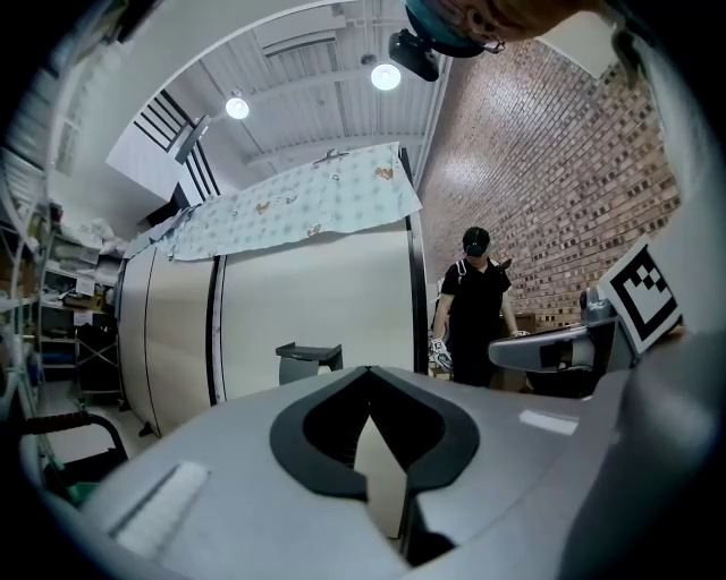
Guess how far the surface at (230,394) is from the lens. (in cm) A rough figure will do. Roughly 63 cm
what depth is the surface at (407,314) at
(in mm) Roughly 484 mm
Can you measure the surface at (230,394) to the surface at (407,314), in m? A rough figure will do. Roughly 0.91 m
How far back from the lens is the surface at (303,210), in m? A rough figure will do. Roughly 0.61 m
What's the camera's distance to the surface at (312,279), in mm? Roughly 581 mm
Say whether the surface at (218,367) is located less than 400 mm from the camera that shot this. No
